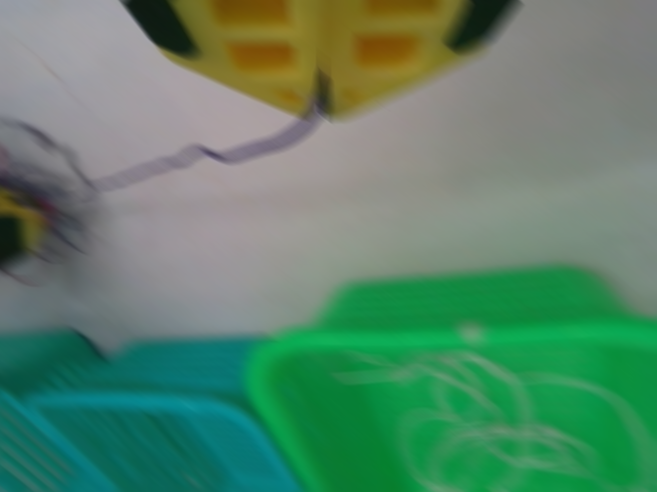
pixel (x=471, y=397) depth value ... 13.7 inches.
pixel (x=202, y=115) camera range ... 10.7 inches.
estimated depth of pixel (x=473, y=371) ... 13.0 inches.
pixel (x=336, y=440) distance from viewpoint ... 13.3 inches.
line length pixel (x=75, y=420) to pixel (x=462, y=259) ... 15.9 inches.
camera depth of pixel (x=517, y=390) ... 12.9 inches.
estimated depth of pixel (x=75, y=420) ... 15.9 inches.
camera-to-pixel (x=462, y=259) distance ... 11.1 inches.
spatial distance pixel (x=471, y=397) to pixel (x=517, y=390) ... 1.5 inches.
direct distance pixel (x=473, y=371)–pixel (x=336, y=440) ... 5.1 inches.
